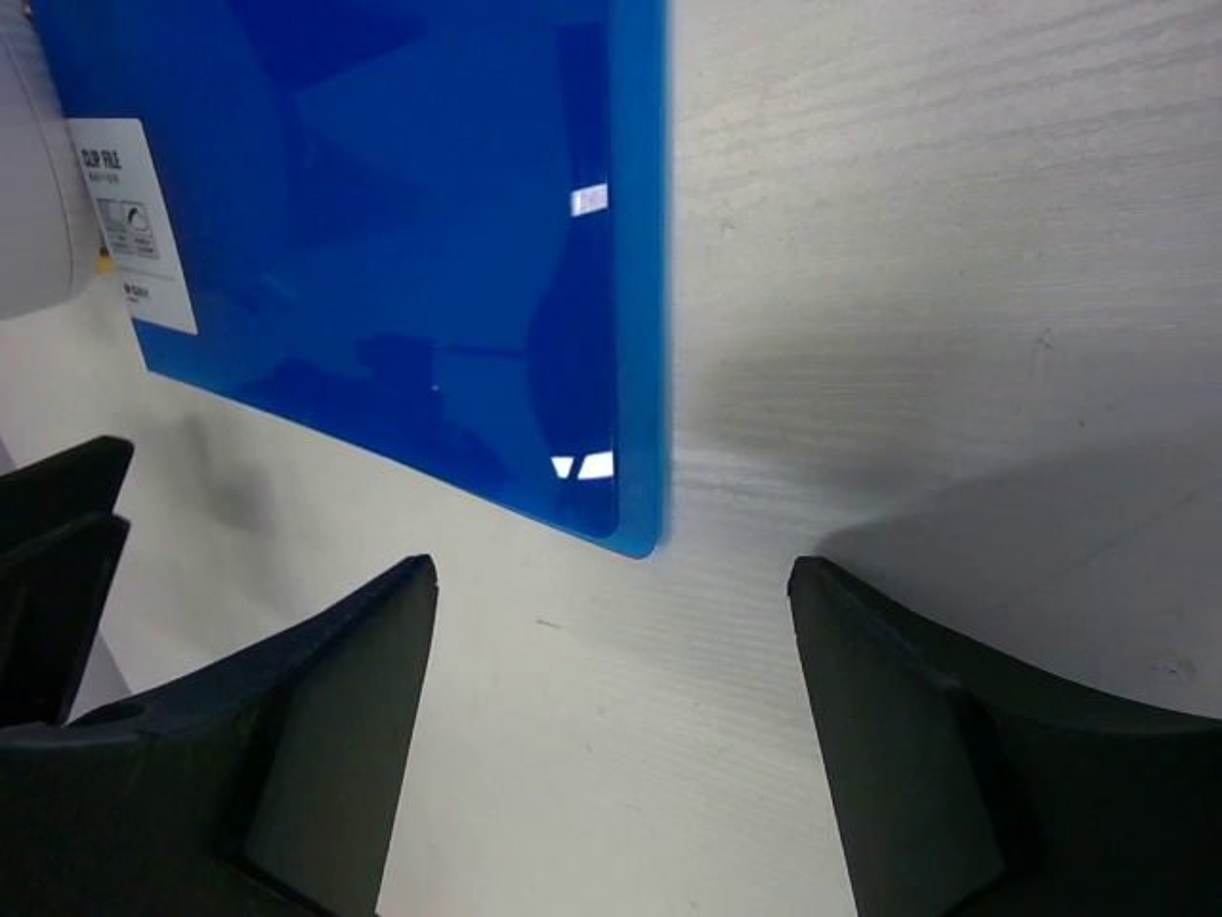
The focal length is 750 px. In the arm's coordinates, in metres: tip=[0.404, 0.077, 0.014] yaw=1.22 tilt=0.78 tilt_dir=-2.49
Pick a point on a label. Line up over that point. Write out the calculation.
Label: at (111, 148)
Where the gripper would land: (687, 527)
Gap right in the picture ≈ -0.229 m
Gap up in the picture ≈ 0.074 m
Picture right, in the arm's axes = (cos(yaw), sin(yaw)) = (cos(1.22), sin(1.22)) = (0.344, 0.939)
Picture up, in the arm's axes = (-sin(yaw), cos(yaw)) = (-0.939, 0.344)
Move = gap right × picture right + gap up × picture up = -0.229 × (0.344, 0.939) + 0.074 × (-0.939, 0.344) = (-0.148, -0.190) m
Target = tip + move = (0.404, 0.077) + (-0.148, -0.190) = (0.256, -0.113) m
Distance to move = √((-0.148)² + (-0.190)²) = 0.241 m
Lined up to begin with (within 0.02 m)? 0.241 ≥ 0.02, so no
